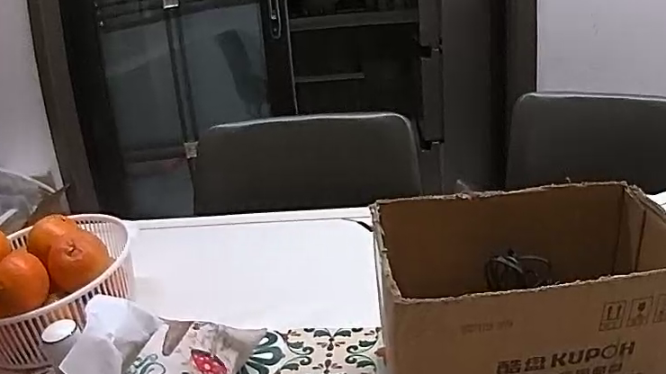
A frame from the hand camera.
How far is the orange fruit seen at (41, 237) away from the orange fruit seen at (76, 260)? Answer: about 7.2 cm
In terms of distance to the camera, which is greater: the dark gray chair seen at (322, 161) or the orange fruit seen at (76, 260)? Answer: the dark gray chair
